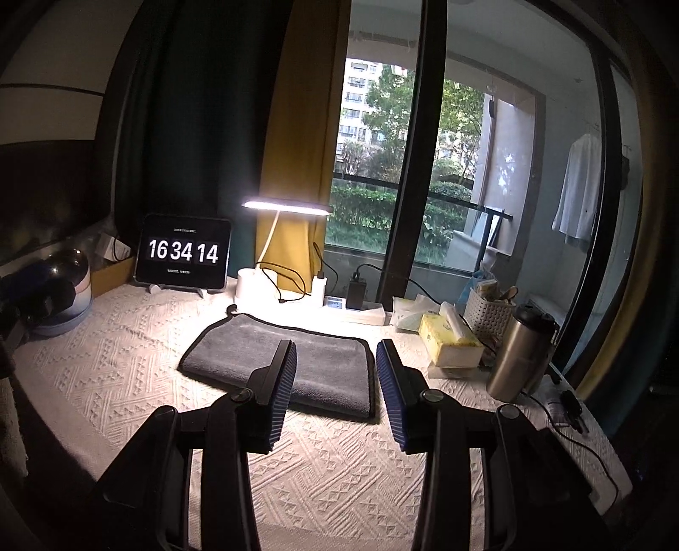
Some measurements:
Taking depth into account, what's the distance between the spot at pixel (226,332) and the spot at pixel (490,210), in cm? -> 232.2
I want to know how far the towel at (326,367) is from the camera. (Unit: cm)
Don't guess: give "N/A" if it isn't shown. -> 40.9
What distance separates the clock from the camera, in cm? Don't guess: give "N/A" if it isn't shown. -> 56.3
Does the camera see the spot at pixel (160,369) at a greater distance than the spot at pixel (550,299)? -> no
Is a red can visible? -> no
